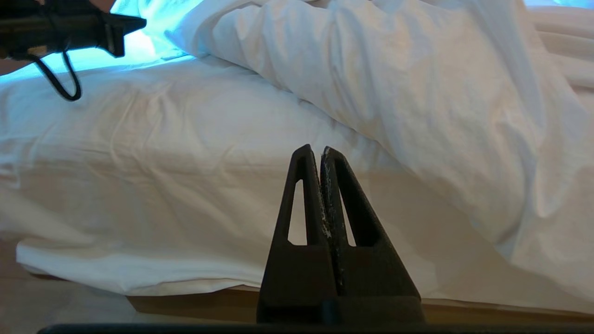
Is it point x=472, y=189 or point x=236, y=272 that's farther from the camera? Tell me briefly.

Point x=236, y=272 is more distant.

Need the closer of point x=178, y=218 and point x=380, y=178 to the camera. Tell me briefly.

Point x=380, y=178, I think.

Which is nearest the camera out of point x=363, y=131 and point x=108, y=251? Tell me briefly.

That would be point x=363, y=131.

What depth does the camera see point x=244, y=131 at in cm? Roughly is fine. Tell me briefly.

I'd estimate 38 cm.

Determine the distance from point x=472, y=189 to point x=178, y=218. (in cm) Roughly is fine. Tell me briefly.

Roughly 37 cm.

